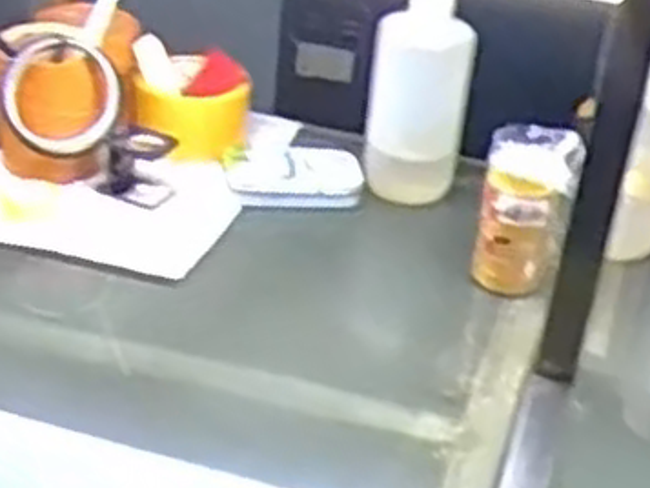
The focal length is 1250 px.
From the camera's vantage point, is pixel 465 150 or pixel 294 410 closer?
pixel 294 410

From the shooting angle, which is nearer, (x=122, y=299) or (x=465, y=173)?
(x=122, y=299)

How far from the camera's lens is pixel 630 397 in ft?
3.46

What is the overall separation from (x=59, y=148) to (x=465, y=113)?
32.2 centimetres

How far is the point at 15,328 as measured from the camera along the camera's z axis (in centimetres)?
79.3

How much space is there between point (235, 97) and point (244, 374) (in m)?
0.27

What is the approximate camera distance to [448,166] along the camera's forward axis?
1028mm

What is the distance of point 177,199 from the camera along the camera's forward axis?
951 mm

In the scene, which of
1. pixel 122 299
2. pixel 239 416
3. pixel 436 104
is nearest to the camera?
pixel 239 416

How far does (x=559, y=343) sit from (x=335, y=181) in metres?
0.25

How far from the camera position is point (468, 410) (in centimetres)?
78.1

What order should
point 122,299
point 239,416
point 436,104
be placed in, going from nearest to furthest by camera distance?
point 239,416 → point 122,299 → point 436,104

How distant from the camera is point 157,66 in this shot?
1.03 meters

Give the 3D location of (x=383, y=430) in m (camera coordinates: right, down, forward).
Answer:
(0.035, 0.113, 0.753)

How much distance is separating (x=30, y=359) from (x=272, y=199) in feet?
0.87

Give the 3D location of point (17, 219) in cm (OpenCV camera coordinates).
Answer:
(-22.7, -1.8, 92.8)

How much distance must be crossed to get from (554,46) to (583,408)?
293 mm

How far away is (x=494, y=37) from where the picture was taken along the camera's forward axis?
0.95 m

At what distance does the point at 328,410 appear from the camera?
2.513 feet

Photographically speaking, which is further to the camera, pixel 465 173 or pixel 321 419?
pixel 465 173

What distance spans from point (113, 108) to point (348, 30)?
0.90 m

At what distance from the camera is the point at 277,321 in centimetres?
90.1

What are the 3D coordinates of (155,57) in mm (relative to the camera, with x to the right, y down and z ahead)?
(-138, -151, 1029)
